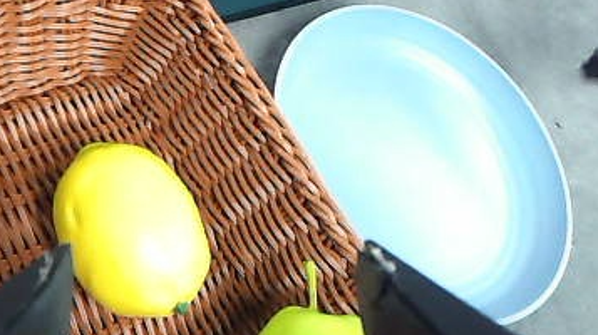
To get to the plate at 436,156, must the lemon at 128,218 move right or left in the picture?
Right.
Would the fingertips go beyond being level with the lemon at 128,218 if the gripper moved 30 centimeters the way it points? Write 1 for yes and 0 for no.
1
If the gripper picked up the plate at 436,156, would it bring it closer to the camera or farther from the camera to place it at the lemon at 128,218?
Closer.
